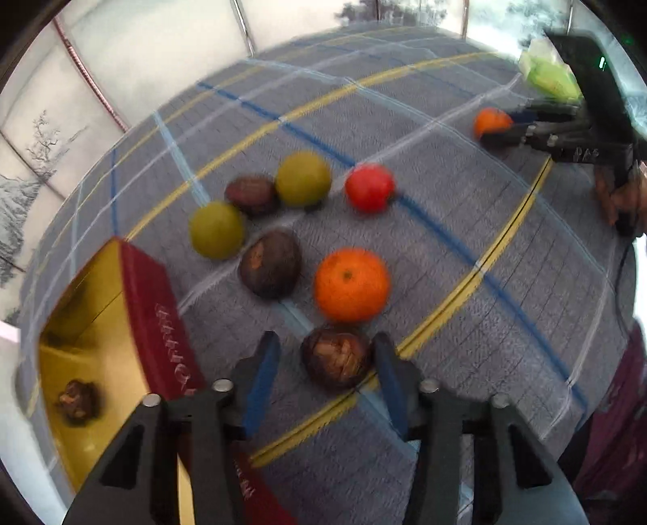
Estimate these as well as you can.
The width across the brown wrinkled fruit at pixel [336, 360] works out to 3.4 cm.
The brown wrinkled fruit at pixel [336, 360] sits 11.0 cm from the camera.
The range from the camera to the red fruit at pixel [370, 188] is 13.9 cm.
